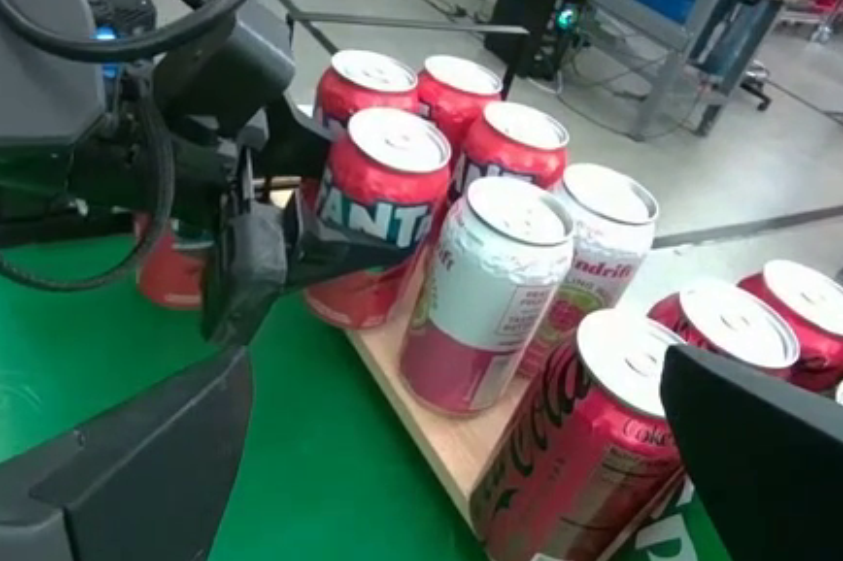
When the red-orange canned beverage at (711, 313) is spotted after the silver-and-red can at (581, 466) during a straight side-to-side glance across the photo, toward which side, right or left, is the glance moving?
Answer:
right
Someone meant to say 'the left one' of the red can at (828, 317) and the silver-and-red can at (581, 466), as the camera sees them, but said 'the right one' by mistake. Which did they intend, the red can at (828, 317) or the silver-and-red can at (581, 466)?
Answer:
the silver-and-red can
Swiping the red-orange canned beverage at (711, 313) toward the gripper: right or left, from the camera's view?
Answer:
left
